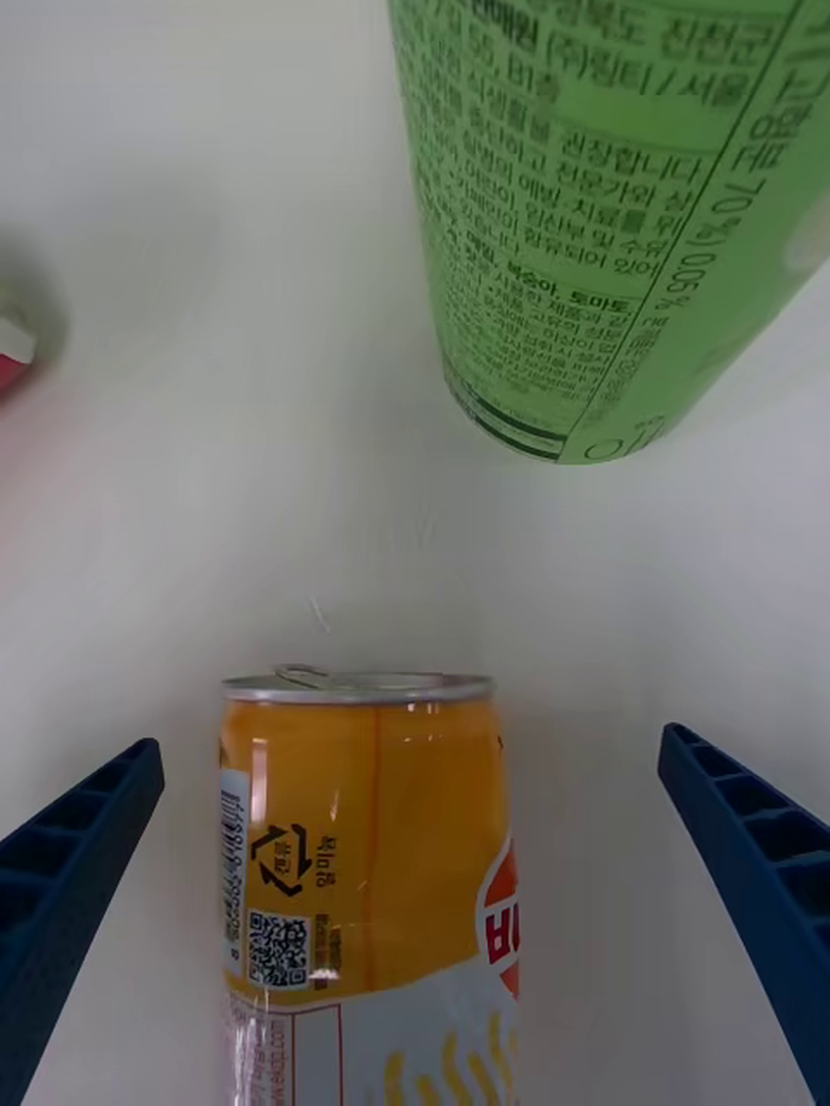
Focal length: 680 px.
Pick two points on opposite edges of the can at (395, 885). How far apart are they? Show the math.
Real span: about 5.1 cm
Edge pixels: (222, 885), (516, 885)
Span in the image = 516 - 222 = 294 px
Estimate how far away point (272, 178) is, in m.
0.176
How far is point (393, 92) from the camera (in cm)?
17.6
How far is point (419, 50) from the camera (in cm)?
6.5
